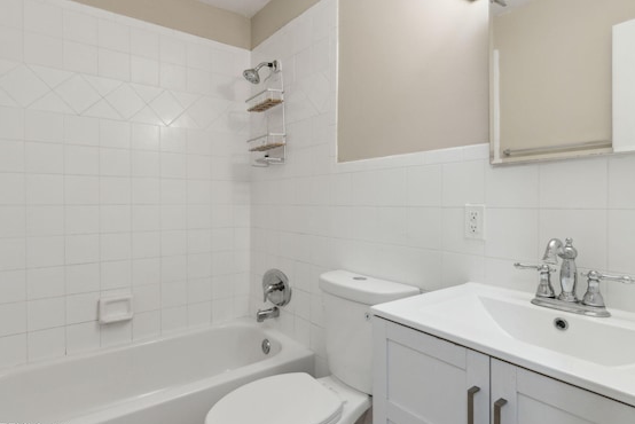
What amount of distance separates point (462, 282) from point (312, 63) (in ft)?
4.35

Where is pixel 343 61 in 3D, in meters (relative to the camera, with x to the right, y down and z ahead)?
(0.12, -0.72, 1.75)

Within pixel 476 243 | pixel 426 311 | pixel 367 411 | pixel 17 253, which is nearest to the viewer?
pixel 426 311

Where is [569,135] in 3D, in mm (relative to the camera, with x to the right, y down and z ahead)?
(685, -208, 1018)

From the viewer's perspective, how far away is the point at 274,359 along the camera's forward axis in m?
1.81

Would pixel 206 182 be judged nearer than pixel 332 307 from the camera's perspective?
No

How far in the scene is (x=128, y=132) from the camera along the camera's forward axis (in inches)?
80.3

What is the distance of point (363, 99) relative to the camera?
1.64 meters

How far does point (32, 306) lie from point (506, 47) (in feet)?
7.58

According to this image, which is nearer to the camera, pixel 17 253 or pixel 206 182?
pixel 17 253

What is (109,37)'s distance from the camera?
197 cm

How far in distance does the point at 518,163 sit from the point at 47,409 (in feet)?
7.47

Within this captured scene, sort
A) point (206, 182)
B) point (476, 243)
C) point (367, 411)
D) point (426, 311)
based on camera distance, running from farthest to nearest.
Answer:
point (206, 182)
point (367, 411)
point (476, 243)
point (426, 311)

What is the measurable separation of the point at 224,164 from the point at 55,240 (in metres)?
1.01

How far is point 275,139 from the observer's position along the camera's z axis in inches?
86.8

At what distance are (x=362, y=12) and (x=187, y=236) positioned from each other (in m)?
1.57

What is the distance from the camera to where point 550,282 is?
1.03m

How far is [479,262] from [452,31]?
0.80 metres

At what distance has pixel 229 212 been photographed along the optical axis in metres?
2.42

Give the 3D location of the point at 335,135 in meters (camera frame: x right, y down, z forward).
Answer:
(0.09, -0.37, 1.80)

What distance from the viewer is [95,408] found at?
6.08ft

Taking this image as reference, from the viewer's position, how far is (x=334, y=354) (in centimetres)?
152

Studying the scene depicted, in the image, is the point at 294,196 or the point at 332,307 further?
the point at 294,196
